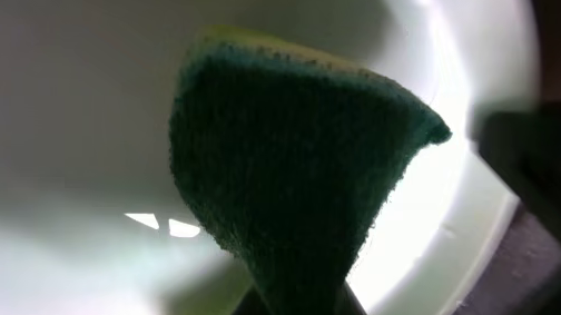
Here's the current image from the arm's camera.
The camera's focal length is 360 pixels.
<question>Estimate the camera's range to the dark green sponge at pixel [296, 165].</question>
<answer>0.065 m</answer>
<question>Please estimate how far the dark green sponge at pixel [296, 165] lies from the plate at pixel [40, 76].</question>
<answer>0.053 m</answer>
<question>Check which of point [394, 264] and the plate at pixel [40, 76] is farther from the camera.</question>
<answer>point [394, 264]</answer>
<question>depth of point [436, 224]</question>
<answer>0.134 m</answer>
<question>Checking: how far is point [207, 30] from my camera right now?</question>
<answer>0.079 m</answer>
